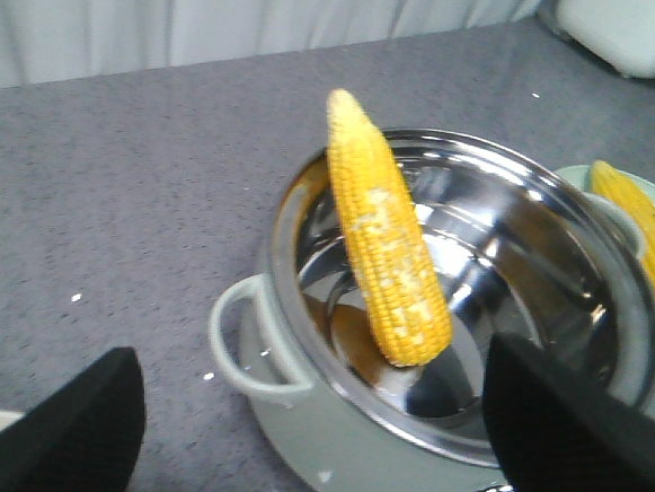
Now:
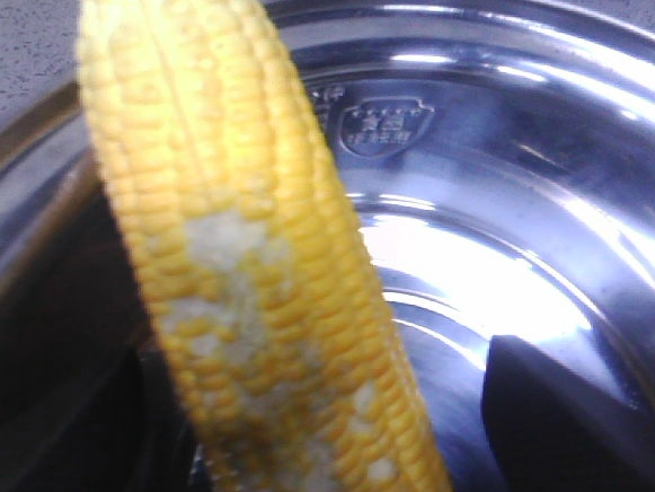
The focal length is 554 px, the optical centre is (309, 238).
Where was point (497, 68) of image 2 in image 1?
[449, 159]
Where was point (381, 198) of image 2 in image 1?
hidden
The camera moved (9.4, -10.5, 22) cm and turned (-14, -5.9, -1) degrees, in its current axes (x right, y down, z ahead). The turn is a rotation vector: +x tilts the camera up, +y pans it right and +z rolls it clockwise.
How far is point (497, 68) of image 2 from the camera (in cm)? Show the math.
In image 1: (449, 159)
Lens distortion: small
With the camera's turn undone = (449, 159) rotated by (14, 5.9, 1) degrees = (527, 11)
Disparity in y = 11 - 68 = -57 px
Pixels from centre = 11 - 238 = -227 px
Depth = (focal length * move down - pixels from centre * move ahead) / disparity = (554 * (-10.5) - (-227) * 22) / (-57) = (-5817 - (-4994)) / (-57) = -823 / (-57) = 14.4 cm
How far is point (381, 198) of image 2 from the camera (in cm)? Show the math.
In image 1: hidden, so can't triangulate
Depth ≈ 18.3 cm
